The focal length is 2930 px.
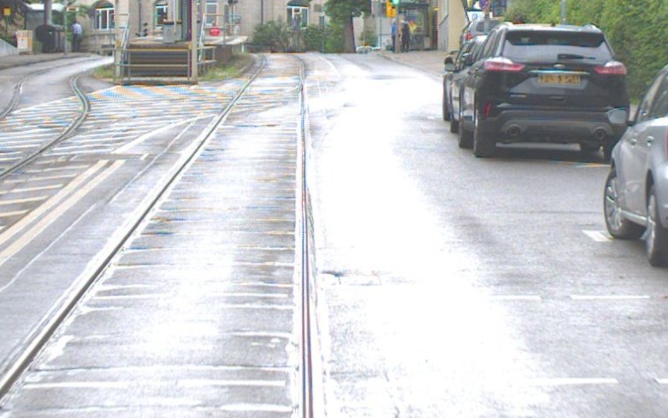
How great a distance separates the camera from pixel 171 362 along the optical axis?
611 inches

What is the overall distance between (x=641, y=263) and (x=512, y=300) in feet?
11.0

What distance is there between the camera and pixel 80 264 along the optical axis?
21.9 m

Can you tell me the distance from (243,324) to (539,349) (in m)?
2.29

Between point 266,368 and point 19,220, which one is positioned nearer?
point 266,368

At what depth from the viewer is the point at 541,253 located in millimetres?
22697

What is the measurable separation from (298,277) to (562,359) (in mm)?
4977

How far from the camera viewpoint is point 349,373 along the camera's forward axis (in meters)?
15.2

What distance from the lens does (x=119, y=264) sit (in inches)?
860

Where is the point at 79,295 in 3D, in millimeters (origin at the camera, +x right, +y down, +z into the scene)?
(-1711, 575, 19760)

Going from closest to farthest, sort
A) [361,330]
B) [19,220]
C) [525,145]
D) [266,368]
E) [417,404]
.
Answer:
1. [417,404]
2. [266,368]
3. [361,330]
4. [19,220]
5. [525,145]

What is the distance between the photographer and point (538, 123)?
3607 centimetres

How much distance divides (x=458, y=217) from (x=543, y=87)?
908 centimetres

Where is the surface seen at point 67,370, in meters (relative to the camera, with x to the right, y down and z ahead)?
(-1.38, 0.83, 15.16)

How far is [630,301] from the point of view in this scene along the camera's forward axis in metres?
18.8

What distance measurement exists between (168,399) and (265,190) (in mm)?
17356

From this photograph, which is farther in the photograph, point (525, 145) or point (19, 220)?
point (525, 145)

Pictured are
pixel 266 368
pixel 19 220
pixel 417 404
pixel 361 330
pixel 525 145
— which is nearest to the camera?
pixel 417 404

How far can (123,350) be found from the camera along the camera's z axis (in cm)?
1592

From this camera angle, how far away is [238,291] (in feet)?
63.8

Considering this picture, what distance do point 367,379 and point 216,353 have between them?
1.35 metres

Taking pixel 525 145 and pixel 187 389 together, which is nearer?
pixel 187 389

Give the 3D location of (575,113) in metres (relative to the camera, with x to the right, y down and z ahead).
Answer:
(2.97, -1.16, 36.03)
